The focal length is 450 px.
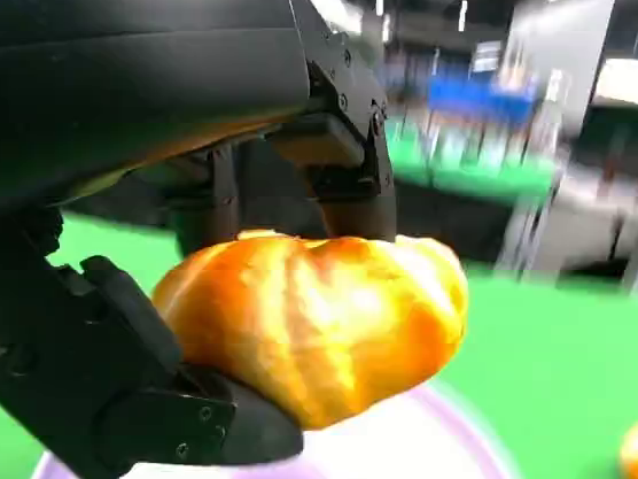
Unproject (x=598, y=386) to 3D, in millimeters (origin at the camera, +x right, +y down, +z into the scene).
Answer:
(203, 107, 327)

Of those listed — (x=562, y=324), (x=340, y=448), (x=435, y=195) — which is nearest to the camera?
(x=340, y=448)

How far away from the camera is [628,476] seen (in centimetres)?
23.4

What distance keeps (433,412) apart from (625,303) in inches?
14.51

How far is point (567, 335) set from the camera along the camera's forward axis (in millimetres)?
404

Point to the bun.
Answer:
[318,330]

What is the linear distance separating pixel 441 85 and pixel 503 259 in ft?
1.364

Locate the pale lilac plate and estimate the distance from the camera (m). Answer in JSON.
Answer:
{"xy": [427, 463], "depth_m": 0.229}

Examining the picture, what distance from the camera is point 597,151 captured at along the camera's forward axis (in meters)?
1.227

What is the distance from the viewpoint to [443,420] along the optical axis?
25.3cm

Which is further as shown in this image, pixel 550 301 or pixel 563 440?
pixel 550 301

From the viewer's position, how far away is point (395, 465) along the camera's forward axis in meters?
0.226

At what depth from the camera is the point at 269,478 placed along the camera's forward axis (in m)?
0.210

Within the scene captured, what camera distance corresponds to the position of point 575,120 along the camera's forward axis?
1.121 m

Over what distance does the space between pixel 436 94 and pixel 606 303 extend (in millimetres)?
675

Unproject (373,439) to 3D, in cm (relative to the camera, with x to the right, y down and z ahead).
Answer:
(2.9, 10.8, 24.3)

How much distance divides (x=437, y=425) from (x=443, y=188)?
2.448 feet

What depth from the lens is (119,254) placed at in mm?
453

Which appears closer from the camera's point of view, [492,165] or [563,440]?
[563,440]
